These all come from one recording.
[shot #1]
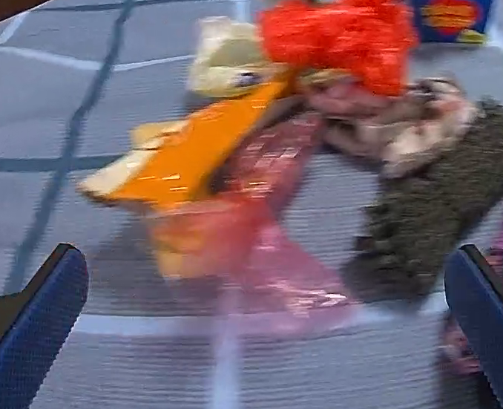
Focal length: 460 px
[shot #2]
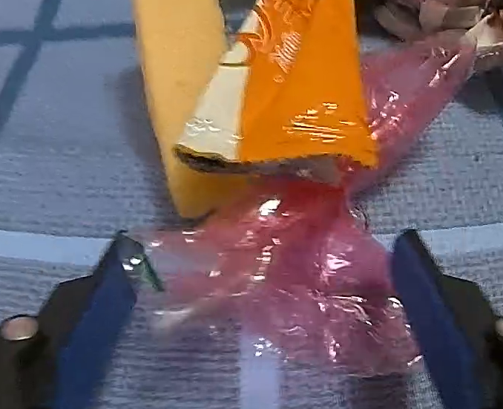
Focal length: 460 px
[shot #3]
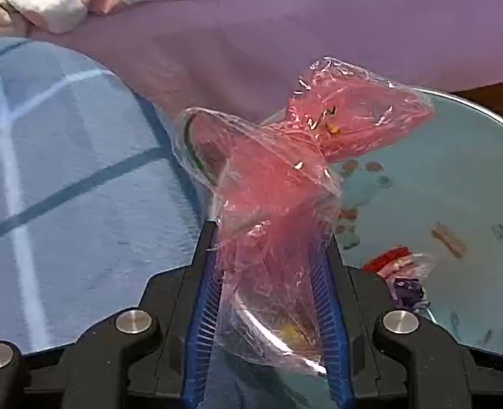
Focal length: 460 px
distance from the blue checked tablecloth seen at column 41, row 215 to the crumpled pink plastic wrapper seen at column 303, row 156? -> 183 millimetres
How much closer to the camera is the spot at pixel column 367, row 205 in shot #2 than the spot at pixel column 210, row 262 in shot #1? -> 31 millimetres
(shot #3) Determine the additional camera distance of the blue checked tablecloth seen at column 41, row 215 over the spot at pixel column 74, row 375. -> 178 millimetres
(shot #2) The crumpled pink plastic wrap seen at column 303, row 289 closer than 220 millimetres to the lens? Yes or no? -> Yes
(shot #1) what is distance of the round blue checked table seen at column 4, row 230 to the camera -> 226 millimetres
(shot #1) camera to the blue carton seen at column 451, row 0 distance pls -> 295 millimetres
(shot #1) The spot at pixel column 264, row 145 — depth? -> 214 millimetres
